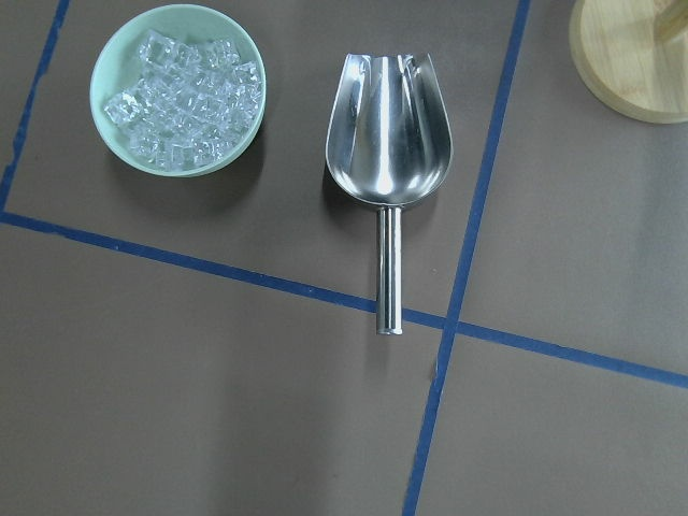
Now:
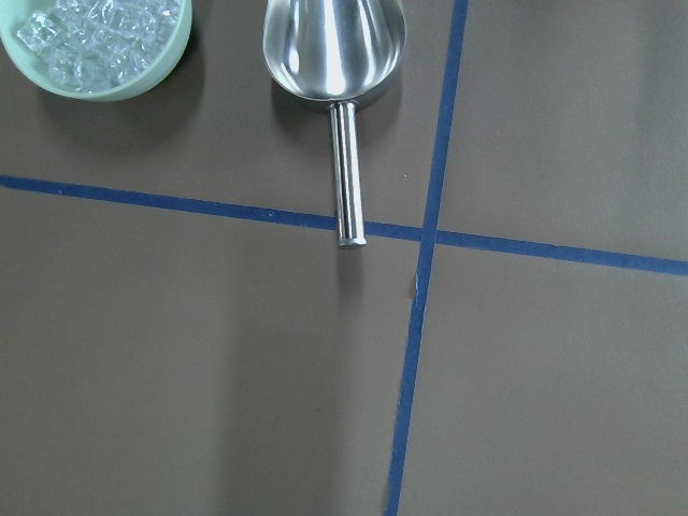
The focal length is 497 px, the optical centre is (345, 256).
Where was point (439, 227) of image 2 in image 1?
[460, 319]
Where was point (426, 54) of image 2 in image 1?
[462, 166]
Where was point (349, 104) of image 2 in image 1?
[397, 209]
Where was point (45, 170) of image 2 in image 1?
[105, 226]
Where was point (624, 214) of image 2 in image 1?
[621, 325]
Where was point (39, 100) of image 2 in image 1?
[107, 160]
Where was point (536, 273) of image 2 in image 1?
[543, 369]
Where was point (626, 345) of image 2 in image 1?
[615, 441]
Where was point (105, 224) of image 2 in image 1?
[156, 282]
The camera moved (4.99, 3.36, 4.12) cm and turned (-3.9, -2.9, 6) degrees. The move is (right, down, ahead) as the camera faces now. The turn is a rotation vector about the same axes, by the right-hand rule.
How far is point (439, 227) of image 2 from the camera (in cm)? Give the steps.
Same point in image 1: (460, 319)
Lens distortion: small
With the camera's turn undone = (460, 319) rotated by (3.9, 2.9, -6) degrees = (490, 272)
Shift in x = 490 - 439 = 51 px
Pixels from centre = 490 - 345 = 145 px
Depth = (focal length * move right - pixels from centre * move ahead) / shift = (497 * 4.99 - 145 * 4.12) / 51 = (2480.03 - 597.4) / 51 = 1882.63 / 51 = 36.9 cm
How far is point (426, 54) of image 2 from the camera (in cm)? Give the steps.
Same point in image 1: (462, 166)
Lens distortion: small
With the camera's turn undone = (462, 166) rotated by (3.9, 2.9, -6) degrees = (479, 116)
Shift in y = 116 - 54 = 62 px
Pixels from centre = 116 - 256 = -140 px
Depth = (focal length * move down - pixels from centre * move ahead) / shift = (497 * 3.36 - (-140) * 4.12) / 62 = (1669.92 - (-576.8)) / 62 = 2246.72 / 62 = 36.2 cm
